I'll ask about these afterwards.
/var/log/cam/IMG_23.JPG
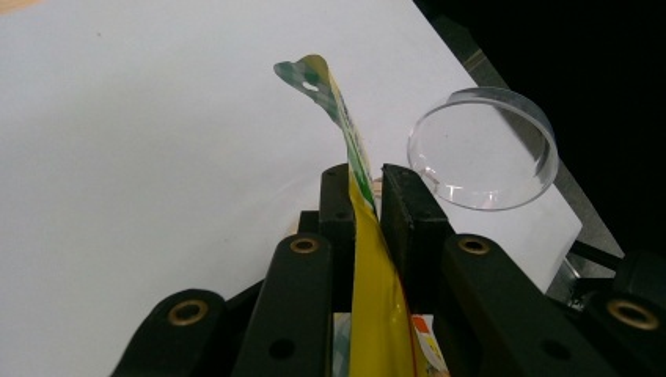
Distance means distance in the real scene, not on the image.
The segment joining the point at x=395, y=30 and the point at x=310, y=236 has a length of 37.2 centimeters.
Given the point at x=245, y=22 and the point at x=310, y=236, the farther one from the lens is the point at x=245, y=22.
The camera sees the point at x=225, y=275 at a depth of 26.2 centimeters.
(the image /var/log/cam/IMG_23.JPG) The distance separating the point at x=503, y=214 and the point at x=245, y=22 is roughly 34.0 centimeters.
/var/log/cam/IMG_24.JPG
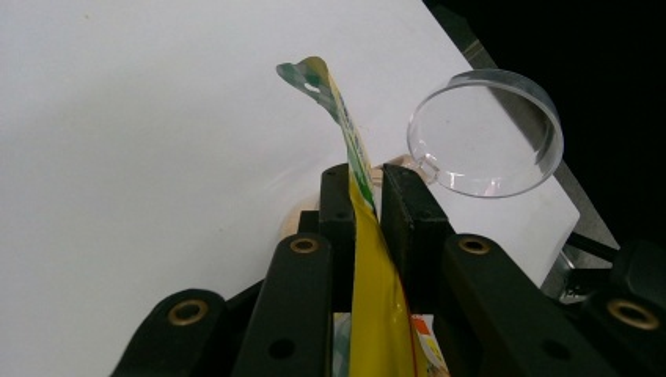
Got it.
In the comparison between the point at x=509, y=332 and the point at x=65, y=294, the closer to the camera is the point at x=509, y=332.
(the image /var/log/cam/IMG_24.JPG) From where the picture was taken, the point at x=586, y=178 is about 119.5 centimeters away.
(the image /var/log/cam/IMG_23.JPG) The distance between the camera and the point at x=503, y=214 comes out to 38.9 centimeters.
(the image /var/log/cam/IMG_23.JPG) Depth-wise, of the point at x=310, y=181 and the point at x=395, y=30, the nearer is the point at x=310, y=181.
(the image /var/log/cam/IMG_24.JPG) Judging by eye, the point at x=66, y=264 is 21.8 centimeters from the camera.
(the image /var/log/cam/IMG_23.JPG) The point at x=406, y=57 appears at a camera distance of 38.6 centimeters.
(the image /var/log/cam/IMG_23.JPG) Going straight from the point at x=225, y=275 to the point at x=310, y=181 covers 10.6 centimeters.
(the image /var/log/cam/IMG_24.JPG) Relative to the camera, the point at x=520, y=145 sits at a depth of 18.7 centimeters.
